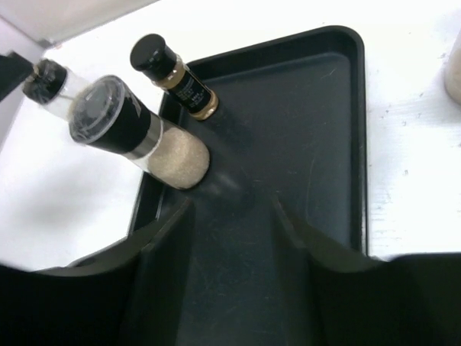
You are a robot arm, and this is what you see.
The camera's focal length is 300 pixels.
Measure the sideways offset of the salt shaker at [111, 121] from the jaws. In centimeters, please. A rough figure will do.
10 cm to the left.
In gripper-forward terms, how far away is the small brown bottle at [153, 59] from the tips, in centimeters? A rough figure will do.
18 cm.
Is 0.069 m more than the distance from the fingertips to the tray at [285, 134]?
No.
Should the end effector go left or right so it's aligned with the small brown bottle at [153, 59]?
Left.
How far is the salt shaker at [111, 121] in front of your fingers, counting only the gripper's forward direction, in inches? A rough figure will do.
4 in.
